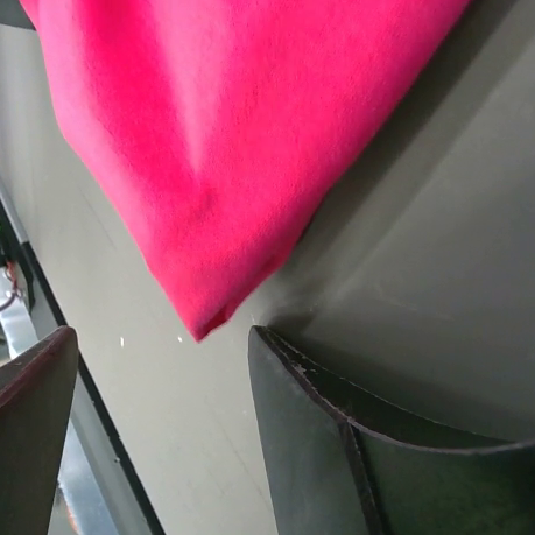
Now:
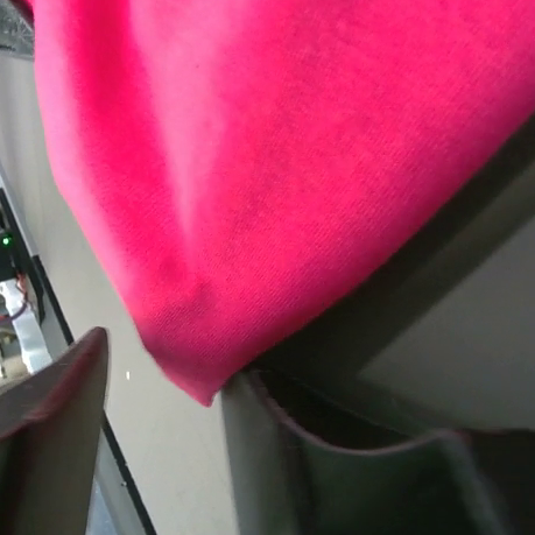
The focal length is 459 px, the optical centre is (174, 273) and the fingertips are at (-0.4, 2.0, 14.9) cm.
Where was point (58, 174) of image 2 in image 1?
[63, 108]
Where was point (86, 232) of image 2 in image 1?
[86, 167]
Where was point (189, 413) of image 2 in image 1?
[191, 367]
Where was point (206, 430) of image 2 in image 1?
[212, 387]
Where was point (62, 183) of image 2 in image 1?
[66, 118]
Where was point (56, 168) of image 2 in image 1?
[61, 104]
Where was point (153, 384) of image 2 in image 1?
[148, 343]
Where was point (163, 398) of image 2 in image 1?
[163, 357]
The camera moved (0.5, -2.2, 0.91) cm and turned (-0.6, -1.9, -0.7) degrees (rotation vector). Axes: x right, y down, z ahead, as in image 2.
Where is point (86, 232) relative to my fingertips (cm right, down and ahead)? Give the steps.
Same point in image 1: (86, 167)
Lens distortion: small
Corrected for the turn = (86, 167) rotated by (0.6, 1.9, 0.7) degrees = (103, 162)
Parallax in y = 162 - 232 = -70 px
Pixels from centre = 162 - 273 = -111 px
Depth = (focal length * move down - pixels from centre * move ahead) / parallax = (459 * (-2.2) - (-111) * 0.91) / (-70) = (-1009.8 - (-101.01)) / (-70) = -908.79 / (-70) = 13.0 cm
Right of the camera = (x - centre x) * depth / focal length = (86 - 174) * 13.0 / 459 = -2.5 cm
Down from the camera = (y - centre y) * depth / focal length = (232 - 273) * 13.0 / 459 = -1.2 cm
From the fingertips = (right, down, depth) - fingertips = (-2.5, -1.2, 13.0) - (-0.4, 2.0, 14.9) = (-2.1, -3.2, -1.9) cm
Between the fingers? no
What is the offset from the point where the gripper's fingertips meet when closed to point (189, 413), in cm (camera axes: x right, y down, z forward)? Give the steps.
Same point in image 1: (191, 367)
Lens distortion: small
Corrected for the turn = (191, 367) rotated by (0.6, 1.9, 0.7) degrees = (205, 362)
Parallax in y = 362 - 413 = -51 px
Pixels from centre = 362 - 273 = 89 px
Depth = (focal length * move down - pixels from centre * move ahead) / parallax = (459 * (-2.2) - 89 * 0.91) / (-51) = (-1009.8 - 80.99) / (-51) = -1090.79 / (-51) = 21.4 cm
Right of the camera = (x - centre x) * depth / focal length = (189 - 174) * 21.4 / 459 = 0.7 cm
Down from the camera = (y - centre y) * depth / focal length = (413 - 273) * 21.4 / 459 = 6.5 cm
From the fingertips = (right, down, depth) - fingertips = (0.7, 6.5, 21.4) - (-0.4, 2.0, 14.9) = (1.1, 4.5, 6.5) cm
Between the fingers? no
